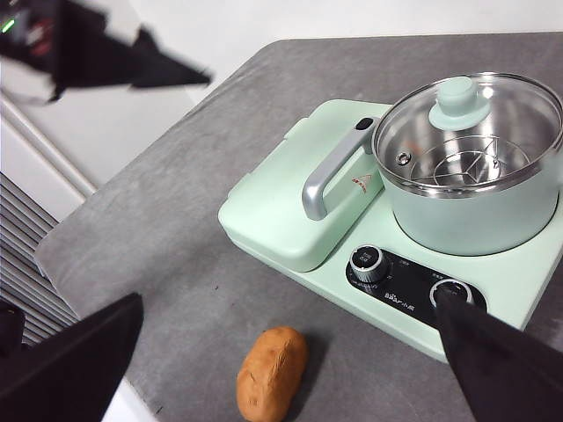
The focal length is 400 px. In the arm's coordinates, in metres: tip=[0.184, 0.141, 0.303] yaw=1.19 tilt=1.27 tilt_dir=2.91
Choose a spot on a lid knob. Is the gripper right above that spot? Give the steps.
Lid knob: at (457, 92)
Spot straight below the gripper: below the image
Gap right in the image ≈ 0.110 m
Gap up in the image ≈ 0.234 m
Image right, in the arm's axes = (cos(yaw), sin(yaw)) = (cos(1.19), sin(1.19)) = (0.372, 0.928)
Image up, in the arm's axes = (-sin(yaw), cos(yaw)) = (-0.928, 0.372)
Move = gap right × image right + gap up × image up = 0.110 × (0.372, 0.928) + 0.234 × (-0.928, 0.372) = (-0.176, 0.189) m
New position = tip + move = (0.184, 0.141) + (-0.176, 0.189) = (0.008, 0.330) m
Length of the move = √((-0.176)² + 0.189²) = 0.258 m
Lined up (within 0.02 m)? 0.258 ≥ 0.02, so no
